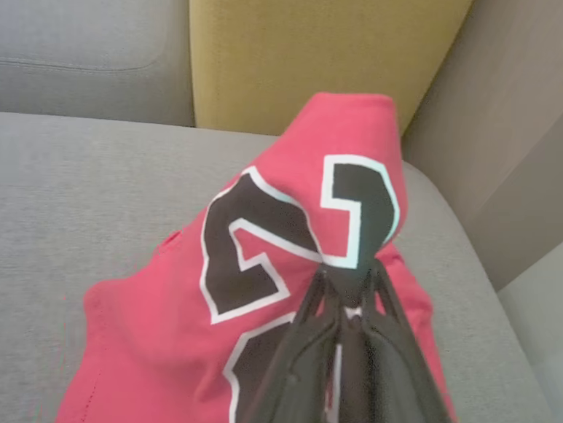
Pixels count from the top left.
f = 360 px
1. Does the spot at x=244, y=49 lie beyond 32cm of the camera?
Yes
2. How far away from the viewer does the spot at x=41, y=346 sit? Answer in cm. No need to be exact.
22cm
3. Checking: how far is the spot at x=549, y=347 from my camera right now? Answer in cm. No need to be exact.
52cm
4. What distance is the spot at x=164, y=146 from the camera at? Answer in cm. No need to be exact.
37cm
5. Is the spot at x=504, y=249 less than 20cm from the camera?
No
